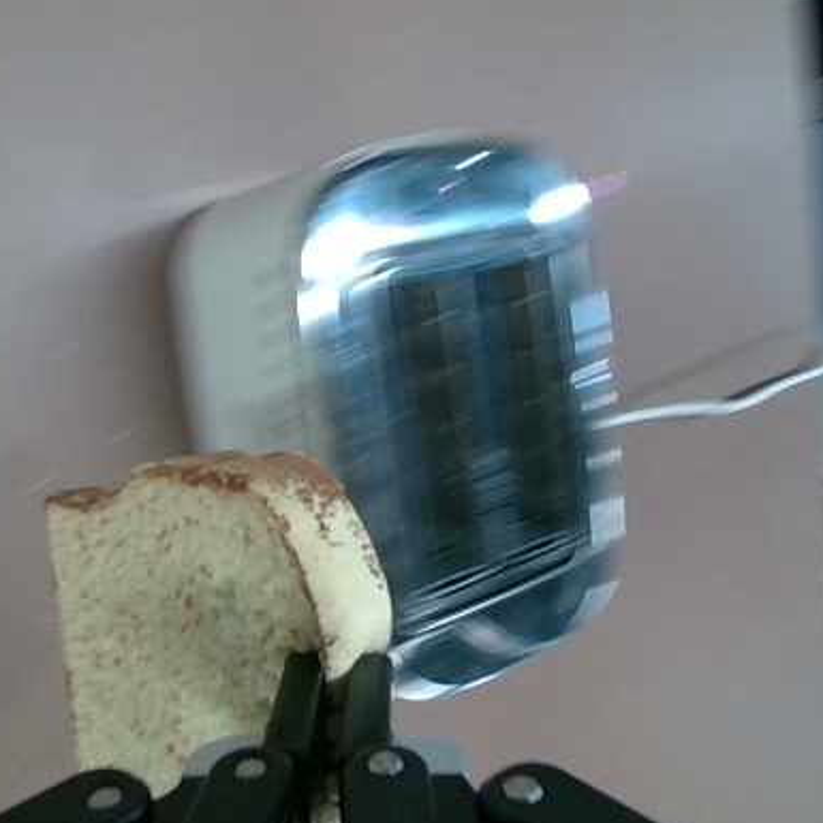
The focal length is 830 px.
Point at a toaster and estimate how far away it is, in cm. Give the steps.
Location: (394, 308)
Opposite edges: (361, 151), (458, 689)
Size in the image = sqrt((458 - 361)^2 + (689 - 151)^2) = 547 px
Physical size: about 24.2 cm
Depth = focal length * physical size / size in the image = 830 * 24.2 / 547 = 36.7 cm
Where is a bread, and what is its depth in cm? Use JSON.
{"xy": [204, 569], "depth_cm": 16.8}
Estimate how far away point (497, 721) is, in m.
0.629
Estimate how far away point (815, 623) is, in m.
0.847
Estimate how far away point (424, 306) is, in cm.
35.6
